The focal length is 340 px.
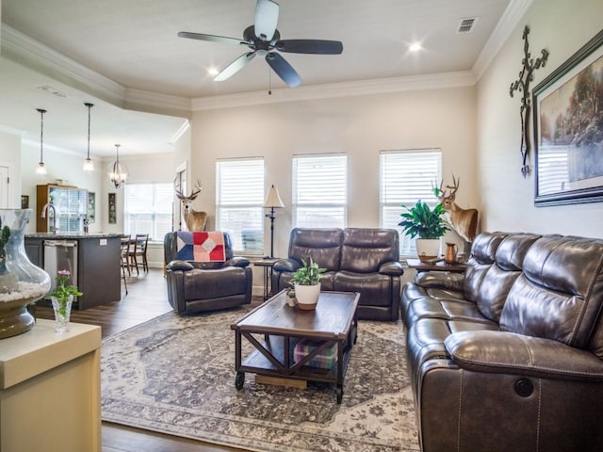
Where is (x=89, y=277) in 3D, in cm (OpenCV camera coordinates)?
(-279, 68, 444)

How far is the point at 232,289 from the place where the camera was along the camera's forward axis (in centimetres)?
427

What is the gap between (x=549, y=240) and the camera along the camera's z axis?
192 cm

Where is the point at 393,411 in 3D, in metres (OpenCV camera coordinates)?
(0.55, 1.11, 2.03)

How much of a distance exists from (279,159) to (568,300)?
4252 mm

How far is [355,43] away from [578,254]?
3186 millimetres

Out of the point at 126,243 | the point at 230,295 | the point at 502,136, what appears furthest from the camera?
the point at 126,243

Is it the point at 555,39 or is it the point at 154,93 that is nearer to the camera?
the point at 555,39

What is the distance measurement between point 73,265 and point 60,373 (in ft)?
13.3

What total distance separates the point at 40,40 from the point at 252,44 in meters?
2.57

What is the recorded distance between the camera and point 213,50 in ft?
12.8

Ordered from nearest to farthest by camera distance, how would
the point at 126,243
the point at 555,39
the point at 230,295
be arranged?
1. the point at 555,39
2. the point at 230,295
3. the point at 126,243

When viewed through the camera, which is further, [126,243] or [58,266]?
[126,243]

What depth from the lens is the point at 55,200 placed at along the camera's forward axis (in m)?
7.55

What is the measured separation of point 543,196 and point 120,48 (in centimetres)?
452

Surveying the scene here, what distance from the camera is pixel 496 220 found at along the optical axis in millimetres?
3787

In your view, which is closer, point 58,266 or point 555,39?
point 555,39

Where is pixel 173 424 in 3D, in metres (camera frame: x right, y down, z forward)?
(-0.72, 1.13, 1.92)

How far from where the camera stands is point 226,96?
17.6 ft

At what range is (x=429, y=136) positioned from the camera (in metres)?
4.70

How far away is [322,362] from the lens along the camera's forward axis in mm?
2285

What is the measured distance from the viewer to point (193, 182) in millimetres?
5738

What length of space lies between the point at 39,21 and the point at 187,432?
3960 millimetres
